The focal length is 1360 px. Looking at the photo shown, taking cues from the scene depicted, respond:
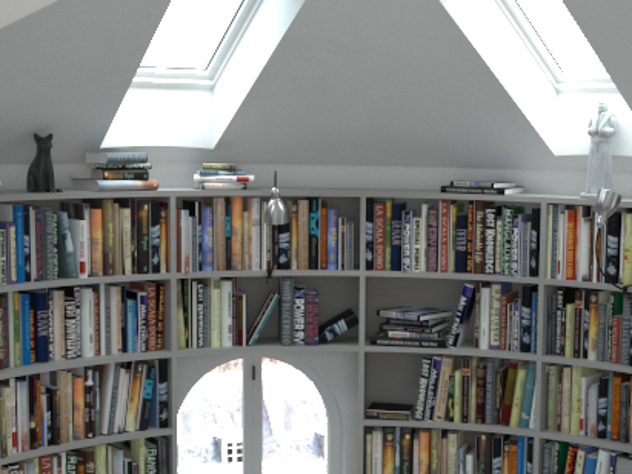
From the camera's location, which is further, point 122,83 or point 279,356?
point 279,356

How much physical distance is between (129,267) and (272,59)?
119 cm

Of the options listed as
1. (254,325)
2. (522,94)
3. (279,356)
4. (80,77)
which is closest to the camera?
(80,77)

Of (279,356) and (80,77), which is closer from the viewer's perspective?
(80,77)

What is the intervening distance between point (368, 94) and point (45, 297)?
176 centimetres

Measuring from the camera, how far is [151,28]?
5820 mm

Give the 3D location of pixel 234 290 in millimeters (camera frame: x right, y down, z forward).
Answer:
(-398, 264, 6799)

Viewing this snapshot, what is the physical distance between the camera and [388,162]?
705cm

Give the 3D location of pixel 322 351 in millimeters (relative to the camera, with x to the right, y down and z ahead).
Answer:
(34, 603, 7178)

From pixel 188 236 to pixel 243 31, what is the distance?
1002 mm

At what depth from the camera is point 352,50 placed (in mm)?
6203

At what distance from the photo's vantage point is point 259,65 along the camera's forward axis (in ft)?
20.8

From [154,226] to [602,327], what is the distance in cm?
218

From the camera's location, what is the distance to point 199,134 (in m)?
6.83

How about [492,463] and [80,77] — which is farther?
[492,463]

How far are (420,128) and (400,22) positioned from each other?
85cm

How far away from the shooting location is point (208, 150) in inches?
270

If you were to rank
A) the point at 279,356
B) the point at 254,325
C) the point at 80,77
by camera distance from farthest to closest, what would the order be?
the point at 279,356 > the point at 254,325 > the point at 80,77

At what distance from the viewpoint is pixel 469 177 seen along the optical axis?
7.00 meters

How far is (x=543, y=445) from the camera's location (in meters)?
6.61

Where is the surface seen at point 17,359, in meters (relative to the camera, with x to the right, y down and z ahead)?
(-1.32, 0.55, 6.22)

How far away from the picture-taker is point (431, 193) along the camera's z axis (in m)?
6.71

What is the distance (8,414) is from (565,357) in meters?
2.59
